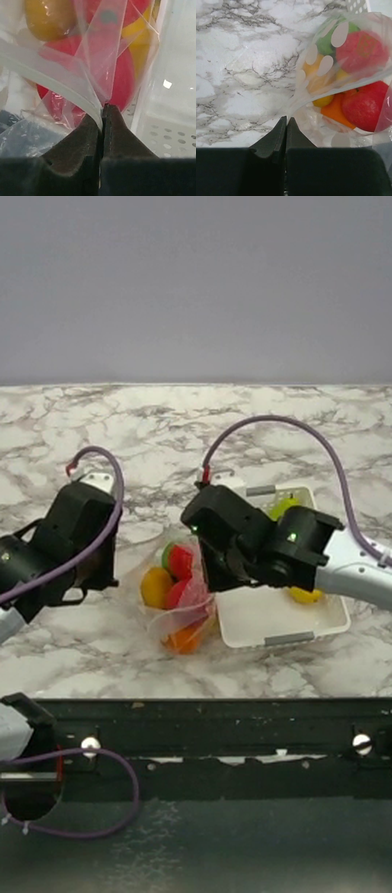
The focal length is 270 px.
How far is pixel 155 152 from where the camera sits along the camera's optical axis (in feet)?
0.841

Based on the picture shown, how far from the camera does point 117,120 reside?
11.8 cm

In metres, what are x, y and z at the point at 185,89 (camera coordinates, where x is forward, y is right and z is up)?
(0.298, 0.097, 0.009)

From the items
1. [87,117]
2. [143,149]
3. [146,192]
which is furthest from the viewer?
[87,117]

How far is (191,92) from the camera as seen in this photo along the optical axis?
29.7 centimetres

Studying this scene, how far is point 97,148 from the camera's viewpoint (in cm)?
9.2

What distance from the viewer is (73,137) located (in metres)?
0.100

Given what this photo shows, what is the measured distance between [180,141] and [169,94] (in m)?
0.056

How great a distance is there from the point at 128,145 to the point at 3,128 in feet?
1.036

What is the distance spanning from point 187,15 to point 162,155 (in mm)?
143

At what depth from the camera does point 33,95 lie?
351 millimetres

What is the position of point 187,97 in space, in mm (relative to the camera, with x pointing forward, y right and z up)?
(300, 100, 1)

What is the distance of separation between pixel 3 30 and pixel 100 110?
23.2 cm

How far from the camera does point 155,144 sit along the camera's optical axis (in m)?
0.268

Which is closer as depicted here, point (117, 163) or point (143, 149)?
point (117, 163)

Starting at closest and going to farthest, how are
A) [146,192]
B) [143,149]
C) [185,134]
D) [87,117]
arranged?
[146,192]
[143,149]
[87,117]
[185,134]

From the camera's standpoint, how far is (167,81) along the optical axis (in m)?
0.301

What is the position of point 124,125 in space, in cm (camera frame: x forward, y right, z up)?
(11.2, 1.1, -1.1)

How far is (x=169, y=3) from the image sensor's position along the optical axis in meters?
0.272

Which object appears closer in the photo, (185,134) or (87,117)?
(87,117)

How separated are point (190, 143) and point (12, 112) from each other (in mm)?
225

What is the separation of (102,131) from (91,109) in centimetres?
3.1
